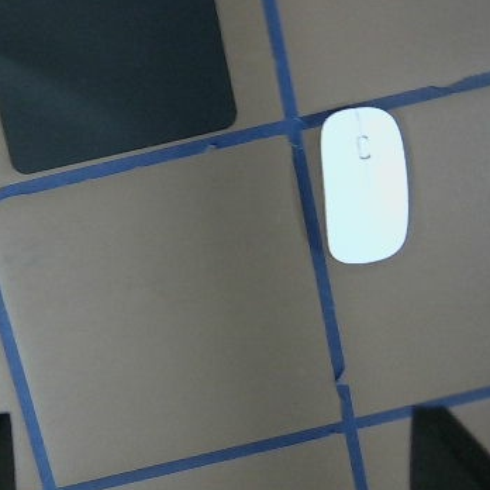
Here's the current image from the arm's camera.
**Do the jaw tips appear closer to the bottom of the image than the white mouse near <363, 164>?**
Yep.

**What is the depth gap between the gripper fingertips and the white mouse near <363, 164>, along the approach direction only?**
Approx. 30.3 centimeters.

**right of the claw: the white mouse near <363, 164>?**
Yep.

